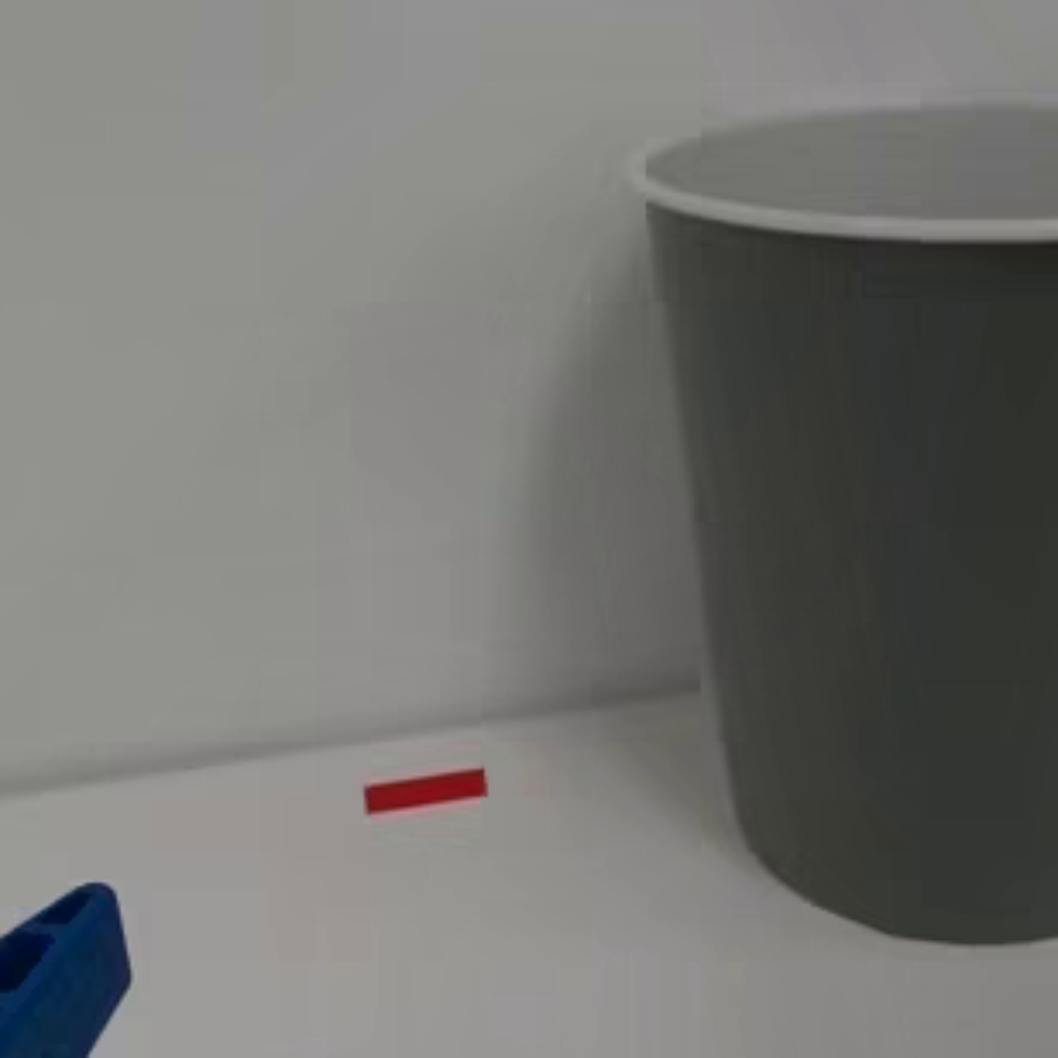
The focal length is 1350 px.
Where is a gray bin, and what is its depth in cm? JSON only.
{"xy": [980, 489], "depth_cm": 34.0}
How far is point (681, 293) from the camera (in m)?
0.369
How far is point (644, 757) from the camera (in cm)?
51.7
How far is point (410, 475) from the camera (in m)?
0.501
